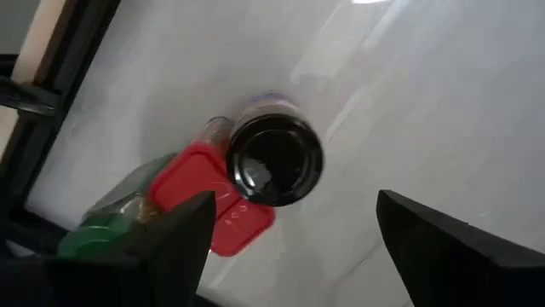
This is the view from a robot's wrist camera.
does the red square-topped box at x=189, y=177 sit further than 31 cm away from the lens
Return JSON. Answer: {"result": false}
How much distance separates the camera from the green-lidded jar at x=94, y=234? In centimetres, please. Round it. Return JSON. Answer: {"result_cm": 13}
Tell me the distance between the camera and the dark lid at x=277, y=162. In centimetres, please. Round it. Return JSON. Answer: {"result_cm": 14}
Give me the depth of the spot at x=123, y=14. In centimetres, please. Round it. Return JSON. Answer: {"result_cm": 19}
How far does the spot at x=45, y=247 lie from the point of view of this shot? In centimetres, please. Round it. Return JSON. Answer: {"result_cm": 24}
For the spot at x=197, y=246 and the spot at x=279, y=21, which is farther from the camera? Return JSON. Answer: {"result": "spot at x=279, y=21"}
